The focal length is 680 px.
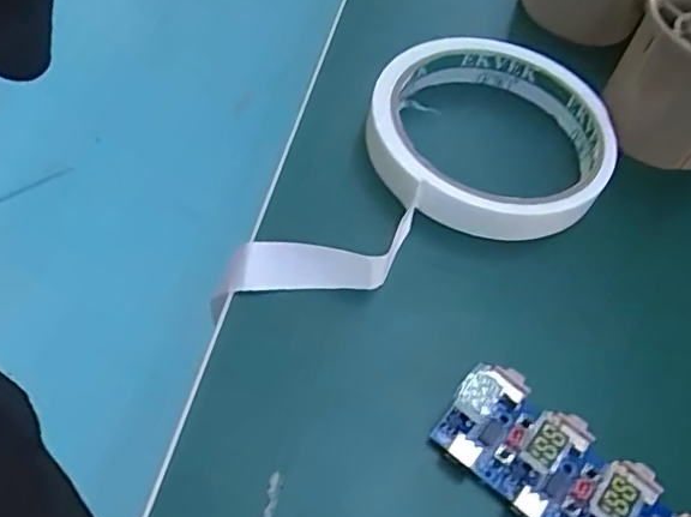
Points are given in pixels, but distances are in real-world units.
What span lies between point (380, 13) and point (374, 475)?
0.571m

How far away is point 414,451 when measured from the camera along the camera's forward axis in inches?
7.76

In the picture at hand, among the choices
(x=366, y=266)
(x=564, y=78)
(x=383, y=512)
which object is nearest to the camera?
(x=383, y=512)

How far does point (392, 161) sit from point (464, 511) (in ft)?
0.377

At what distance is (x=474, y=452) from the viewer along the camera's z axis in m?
0.189

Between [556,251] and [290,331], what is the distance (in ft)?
0.359

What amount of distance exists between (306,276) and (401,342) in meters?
0.039

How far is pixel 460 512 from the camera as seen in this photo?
0.189 metres

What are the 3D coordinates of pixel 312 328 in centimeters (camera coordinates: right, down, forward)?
(-1.1, 2.2, 21.7)

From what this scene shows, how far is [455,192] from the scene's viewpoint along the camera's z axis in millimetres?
229

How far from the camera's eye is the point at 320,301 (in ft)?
0.724

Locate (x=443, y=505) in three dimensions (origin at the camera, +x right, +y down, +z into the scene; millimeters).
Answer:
(27, 69, 190)

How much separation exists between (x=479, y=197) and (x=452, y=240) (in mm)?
20

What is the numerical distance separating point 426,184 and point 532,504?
106 mm

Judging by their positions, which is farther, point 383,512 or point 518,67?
point 518,67

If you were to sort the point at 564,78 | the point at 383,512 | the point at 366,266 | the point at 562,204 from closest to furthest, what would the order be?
1. the point at 383,512
2. the point at 366,266
3. the point at 562,204
4. the point at 564,78

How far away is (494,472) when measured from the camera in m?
0.189

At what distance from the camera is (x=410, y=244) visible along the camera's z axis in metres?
0.239

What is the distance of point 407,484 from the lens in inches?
7.59

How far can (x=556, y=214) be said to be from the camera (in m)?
0.235

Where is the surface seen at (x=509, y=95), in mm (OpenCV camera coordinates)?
(70, -70, 290)

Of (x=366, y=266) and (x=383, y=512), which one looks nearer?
(x=383, y=512)

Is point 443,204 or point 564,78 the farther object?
point 564,78
